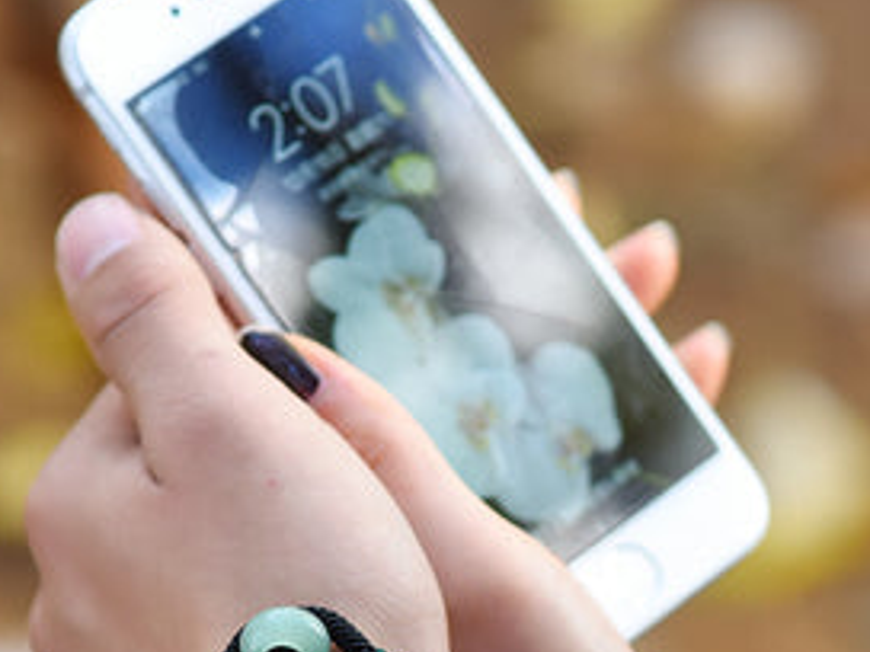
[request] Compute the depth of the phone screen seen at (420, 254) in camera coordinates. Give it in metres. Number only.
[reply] 0.564
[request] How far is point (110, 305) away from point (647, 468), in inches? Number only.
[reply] 4.8
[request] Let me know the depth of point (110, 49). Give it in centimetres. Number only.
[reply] 54.4
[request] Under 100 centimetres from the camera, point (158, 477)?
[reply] yep
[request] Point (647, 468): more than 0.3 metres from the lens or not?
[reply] yep
